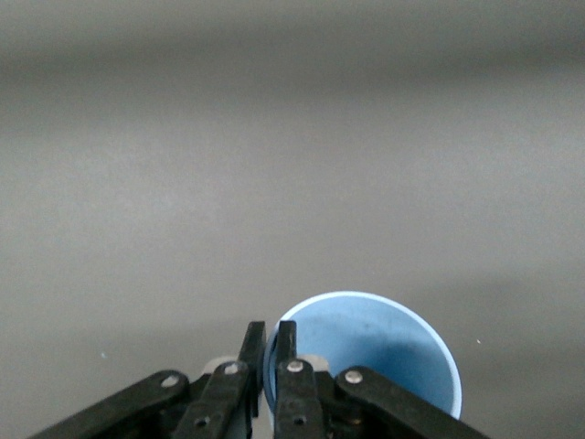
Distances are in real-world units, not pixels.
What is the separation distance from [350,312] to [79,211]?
383 mm

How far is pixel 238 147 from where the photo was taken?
41.4cm

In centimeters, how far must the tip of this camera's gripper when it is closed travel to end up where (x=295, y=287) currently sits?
25.0

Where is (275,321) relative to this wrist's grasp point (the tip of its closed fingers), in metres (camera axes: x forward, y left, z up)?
(0.250, 0.013, -0.052)

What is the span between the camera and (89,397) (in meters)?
0.42

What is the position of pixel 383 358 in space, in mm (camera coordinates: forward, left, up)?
(178, -44, -68)

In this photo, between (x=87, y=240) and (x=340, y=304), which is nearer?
(x=340, y=304)

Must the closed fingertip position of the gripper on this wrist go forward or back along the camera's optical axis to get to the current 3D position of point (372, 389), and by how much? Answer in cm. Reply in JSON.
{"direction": "back", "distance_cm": 6.0}

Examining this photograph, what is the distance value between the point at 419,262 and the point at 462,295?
2.46 inches

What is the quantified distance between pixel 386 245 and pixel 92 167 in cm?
35.9

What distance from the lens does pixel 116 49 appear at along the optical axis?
0.42 meters

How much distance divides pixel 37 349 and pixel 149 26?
1.344 ft

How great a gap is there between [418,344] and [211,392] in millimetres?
100

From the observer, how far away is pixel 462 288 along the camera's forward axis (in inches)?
15.93

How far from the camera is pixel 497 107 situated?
1.314 ft

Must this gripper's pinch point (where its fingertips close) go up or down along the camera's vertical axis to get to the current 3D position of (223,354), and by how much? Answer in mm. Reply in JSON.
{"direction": "down", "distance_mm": 92}

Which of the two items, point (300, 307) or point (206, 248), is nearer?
point (300, 307)

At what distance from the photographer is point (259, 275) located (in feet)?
1.36

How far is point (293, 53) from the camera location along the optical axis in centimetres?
41.0

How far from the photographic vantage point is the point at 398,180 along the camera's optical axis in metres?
0.41

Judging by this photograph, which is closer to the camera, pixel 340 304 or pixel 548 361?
pixel 340 304

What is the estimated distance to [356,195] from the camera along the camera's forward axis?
0.41 meters

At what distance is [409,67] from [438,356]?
35.4cm

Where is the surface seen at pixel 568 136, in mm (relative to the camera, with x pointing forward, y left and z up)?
(397, -308, 98)

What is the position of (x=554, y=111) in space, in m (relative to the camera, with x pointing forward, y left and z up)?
(0.397, -0.293, 0.127)
